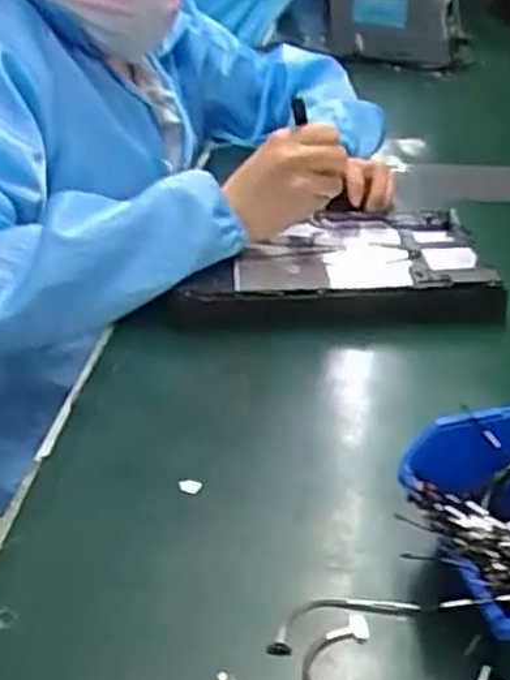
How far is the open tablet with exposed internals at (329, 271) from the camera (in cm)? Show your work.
Edges: (150, 307), (508, 304)
True size ≈ 28.7 cm
Size in the image = √((508 − 150)² + (307 − 304)²) = 358 px
Focal length ≈ 790 px
Distance = focal length × true size ÷ size in the image = 790 × 28.7 ÷ 358 = 63.3 cm
